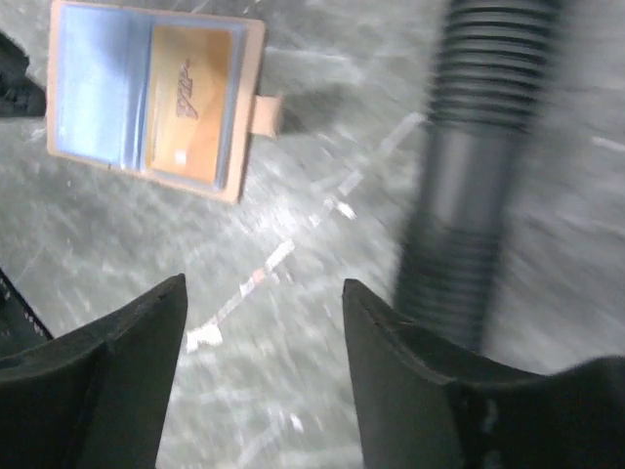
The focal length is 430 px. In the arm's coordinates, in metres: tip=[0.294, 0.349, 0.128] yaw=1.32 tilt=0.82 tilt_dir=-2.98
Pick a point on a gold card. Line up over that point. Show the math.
Gold card: pixel (189, 49)
Spot straight below the gripper: (338, 243)
Gap right in the image ≈ -0.089 m
Gap up in the image ≈ 0.111 m
Image right, in the arm's axes = (cos(yaw), sin(yaw)) = (cos(1.32), sin(1.32)) = (0.248, 0.969)
Image up, in the arm's axes = (-sin(yaw), cos(yaw)) = (-0.969, 0.248)
Move = gap right × image right + gap up × image up = -0.089 × (0.248, 0.969) + 0.111 × (-0.969, 0.248) = (-0.130, -0.059) m
Goal = tip + move = (0.294, 0.349) + (-0.130, -0.059) = (0.164, 0.290) m
Distance to move = √((-0.130)² + (-0.059)²) = 0.143 m
Lined up before moving (within 0.02 m)? 0.143 ≥ 0.02, so no
